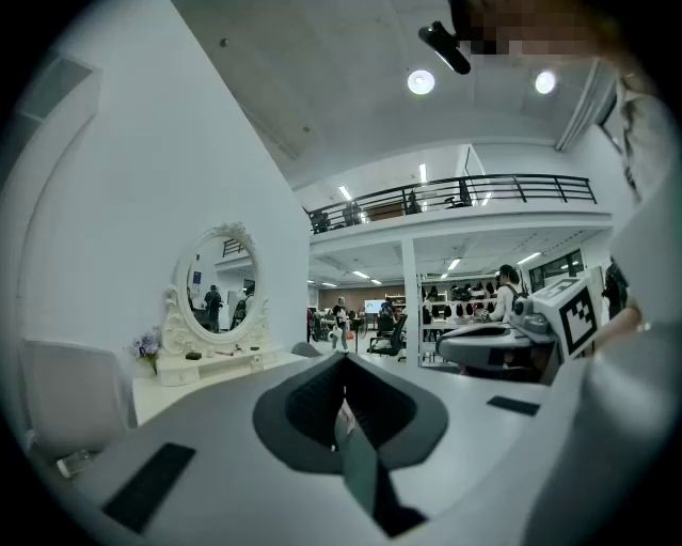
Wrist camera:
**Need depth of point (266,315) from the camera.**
~1.05 metres

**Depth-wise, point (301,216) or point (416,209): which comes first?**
point (301,216)

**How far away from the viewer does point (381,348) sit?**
~2.46 metres

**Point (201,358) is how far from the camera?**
~0.57 metres

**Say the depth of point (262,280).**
~1.04 metres

